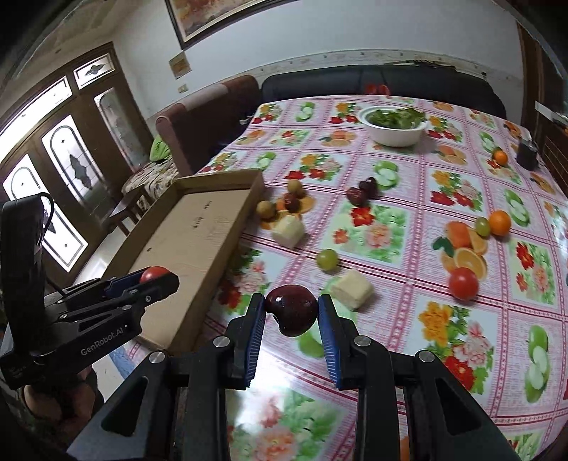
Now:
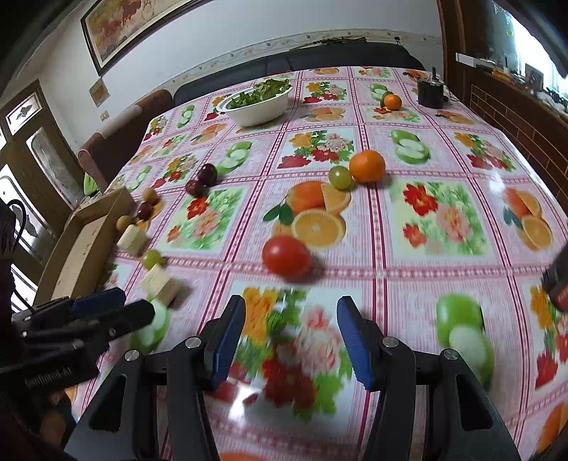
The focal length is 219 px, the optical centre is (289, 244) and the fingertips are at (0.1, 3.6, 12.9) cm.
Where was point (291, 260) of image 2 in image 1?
[469, 288]
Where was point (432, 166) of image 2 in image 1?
[531, 230]
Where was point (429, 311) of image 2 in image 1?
[526, 334]
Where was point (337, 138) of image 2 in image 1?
[469, 185]
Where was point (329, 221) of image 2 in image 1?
[477, 260]
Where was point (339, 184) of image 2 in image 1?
[482, 232]
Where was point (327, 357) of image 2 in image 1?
[481, 356]
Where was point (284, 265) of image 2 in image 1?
[464, 290]
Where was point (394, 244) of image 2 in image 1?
[512, 286]
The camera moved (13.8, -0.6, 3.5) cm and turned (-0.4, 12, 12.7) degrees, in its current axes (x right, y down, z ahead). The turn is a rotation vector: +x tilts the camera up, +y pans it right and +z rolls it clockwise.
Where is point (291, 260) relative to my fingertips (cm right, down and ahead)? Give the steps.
Match in image 1: (469, 288)
Lens distortion: too large to triangulate
Estimated depth ≈ 14.4 cm
Right of the camera = (x - centre x) · depth / focal length = (291 - 289) · 14.4 / 219 = 0.1 cm
Down from the camera = (y - centre y) · depth / focal length = (260 - 244) · 14.4 / 219 = 1.1 cm
From the fingertips = (right, down, depth) - fingertips = (0.1, 1.1, 14.4) - (0.1, 3.6, 12.9) = (0.0, -2.5, 1.5) cm
Between the fingers? no
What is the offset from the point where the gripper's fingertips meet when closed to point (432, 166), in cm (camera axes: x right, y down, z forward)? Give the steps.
Match in image 1: (531, 230)
Lens distortion: too large to triangulate
Estimated depth ≈ 20.1 cm
Right of the camera ≈ 16.5 cm
Down from the camera ≈ -9.0 cm
From the fingertips = (right, down, depth) - fingertips = (16.5, -9.0, 20.1) - (0.1, 3.6, 12.9) = (16.4, -12.6, 7.2) cm
Between the fingers? no
